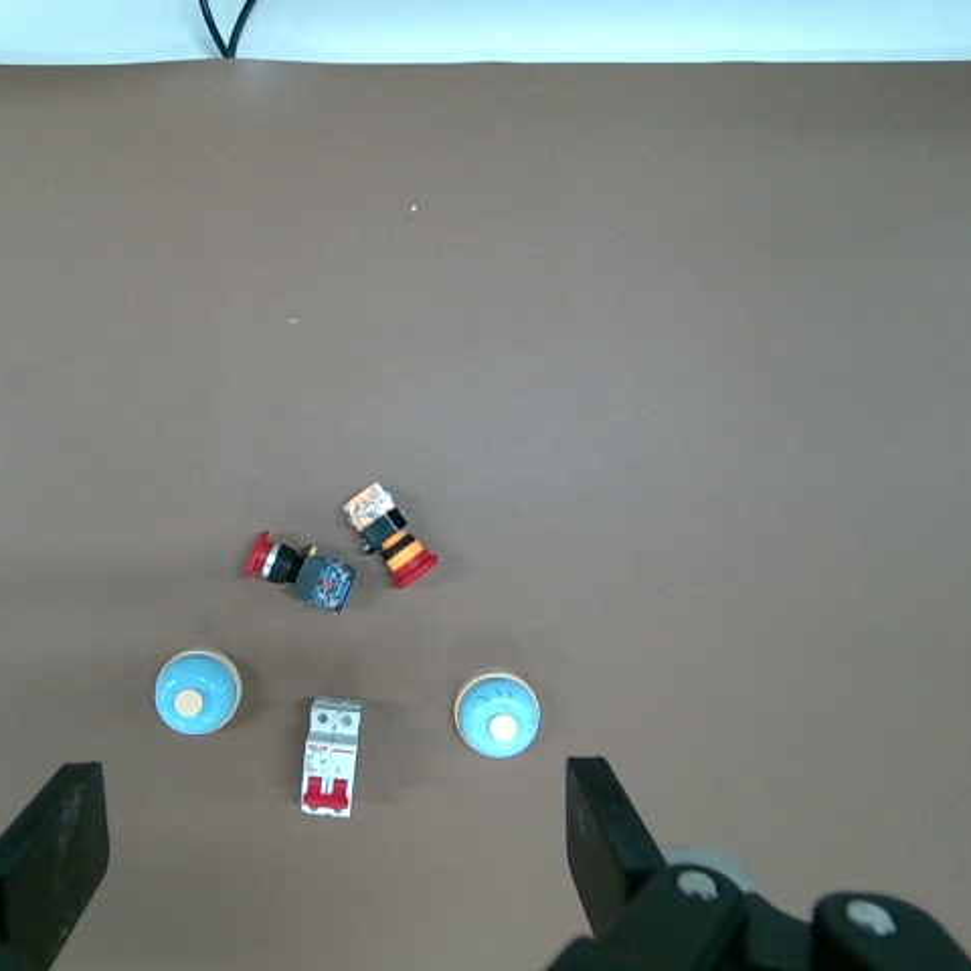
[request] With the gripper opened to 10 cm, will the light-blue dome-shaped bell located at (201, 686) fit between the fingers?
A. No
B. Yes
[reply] B
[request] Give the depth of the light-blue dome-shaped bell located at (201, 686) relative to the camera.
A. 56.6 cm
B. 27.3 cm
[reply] A
